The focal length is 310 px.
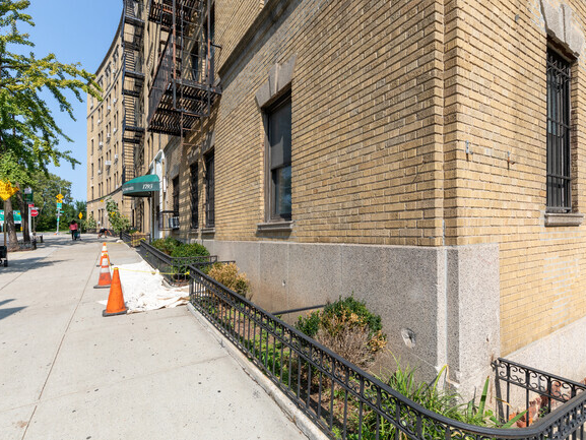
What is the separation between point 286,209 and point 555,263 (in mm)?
4064

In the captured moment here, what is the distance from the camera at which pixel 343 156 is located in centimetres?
414

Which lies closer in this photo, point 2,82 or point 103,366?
point 103,366

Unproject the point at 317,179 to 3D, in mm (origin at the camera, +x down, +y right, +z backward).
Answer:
(-608, 363, -4687)

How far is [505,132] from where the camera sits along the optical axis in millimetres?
3444

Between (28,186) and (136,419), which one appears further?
(28,186)

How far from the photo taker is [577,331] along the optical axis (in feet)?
14.2

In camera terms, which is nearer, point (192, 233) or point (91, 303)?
point (91, 303)

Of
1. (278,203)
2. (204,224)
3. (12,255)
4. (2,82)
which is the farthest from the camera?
(12,255)

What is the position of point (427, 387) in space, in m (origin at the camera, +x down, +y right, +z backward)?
(1.54, 1.23, -2.89)

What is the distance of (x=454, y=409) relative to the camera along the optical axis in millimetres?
2600

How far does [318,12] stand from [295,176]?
2.48 meters

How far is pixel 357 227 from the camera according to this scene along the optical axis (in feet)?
12.7

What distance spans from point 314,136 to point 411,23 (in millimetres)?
1925

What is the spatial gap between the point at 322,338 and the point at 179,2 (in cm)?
1224

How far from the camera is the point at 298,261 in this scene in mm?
5051

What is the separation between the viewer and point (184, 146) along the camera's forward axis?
38.4 ft

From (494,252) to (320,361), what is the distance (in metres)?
2.07

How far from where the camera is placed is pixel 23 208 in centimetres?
1926

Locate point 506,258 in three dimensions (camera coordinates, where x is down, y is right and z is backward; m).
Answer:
(0.42, 2.32, -3.41)

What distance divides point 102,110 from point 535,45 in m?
44.2

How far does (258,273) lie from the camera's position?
634 centimetres

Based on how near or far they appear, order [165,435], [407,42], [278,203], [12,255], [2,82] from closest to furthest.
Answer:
[165,435] → [407,42] → [278,203] → [2,82] → [12,255]
